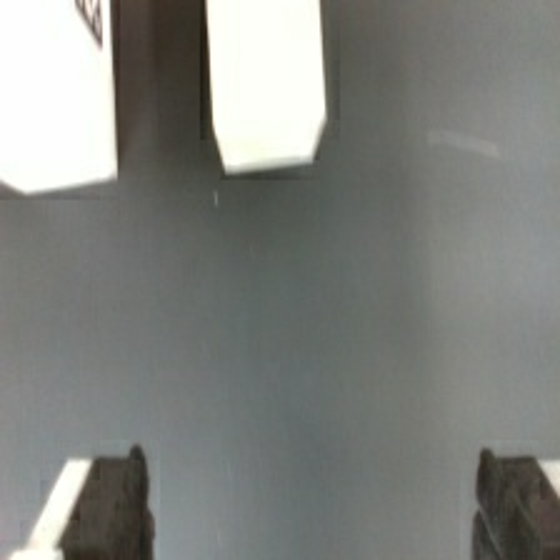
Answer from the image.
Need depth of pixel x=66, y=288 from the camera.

It's roughly 5.3 inches from the lens.

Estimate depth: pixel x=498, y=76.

It's about 5.6 inches away.

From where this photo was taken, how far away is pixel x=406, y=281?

Roughly 5.5 inches.

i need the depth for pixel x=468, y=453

Roughly 5.5 inches from the viewpoint.

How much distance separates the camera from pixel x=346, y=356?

About 5.4 inches.

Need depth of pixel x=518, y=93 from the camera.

The depth is 5.7 inches.

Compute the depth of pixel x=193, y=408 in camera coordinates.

Approximately 5.3 inches.

